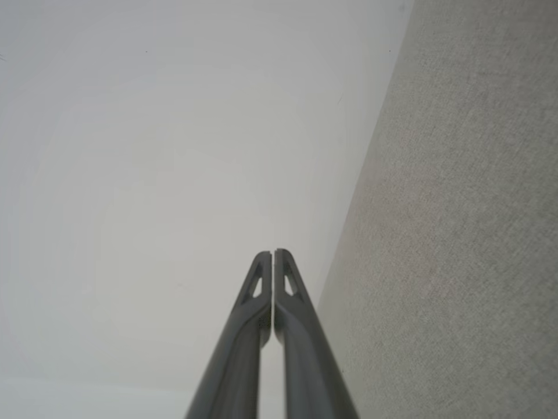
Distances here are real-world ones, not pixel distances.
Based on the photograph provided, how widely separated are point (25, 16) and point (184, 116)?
0.990ft

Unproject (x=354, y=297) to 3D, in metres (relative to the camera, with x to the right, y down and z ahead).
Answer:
(0.091, 0.106, 0.353)

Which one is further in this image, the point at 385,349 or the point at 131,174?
the point at 131,174

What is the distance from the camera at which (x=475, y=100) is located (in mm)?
197

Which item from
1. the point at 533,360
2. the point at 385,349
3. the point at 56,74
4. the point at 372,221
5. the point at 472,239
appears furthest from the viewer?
the point at 56,74

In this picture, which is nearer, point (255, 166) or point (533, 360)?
point (533, 360)

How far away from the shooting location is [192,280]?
2.384 feet

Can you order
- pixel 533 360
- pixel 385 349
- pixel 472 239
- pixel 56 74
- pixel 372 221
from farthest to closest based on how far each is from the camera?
pixel 56 74, pixel 372 221, pixel 385 349, pixel 472 239, pixel 533 360

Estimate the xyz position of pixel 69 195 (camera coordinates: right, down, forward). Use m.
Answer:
(-0.448, -0.031, 0.588)

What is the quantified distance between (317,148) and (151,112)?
335 millimetres

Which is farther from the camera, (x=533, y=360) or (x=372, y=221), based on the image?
(x=372, y=221)

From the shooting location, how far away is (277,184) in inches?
24.72

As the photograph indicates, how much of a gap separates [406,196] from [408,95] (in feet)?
0.354

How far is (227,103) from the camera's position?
544mm

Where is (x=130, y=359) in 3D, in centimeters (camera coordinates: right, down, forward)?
(-43.4, 43.9, 81.4)

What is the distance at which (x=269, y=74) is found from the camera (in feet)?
1.714

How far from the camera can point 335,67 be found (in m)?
0.520

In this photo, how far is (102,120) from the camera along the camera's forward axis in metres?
0.540

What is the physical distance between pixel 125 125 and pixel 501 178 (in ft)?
1.943

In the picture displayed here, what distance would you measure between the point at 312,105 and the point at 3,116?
1.890 ft

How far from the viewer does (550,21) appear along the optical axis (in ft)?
0.484

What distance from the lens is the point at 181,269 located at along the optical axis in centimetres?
70.8

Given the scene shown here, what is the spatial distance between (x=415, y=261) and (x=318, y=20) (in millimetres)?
440
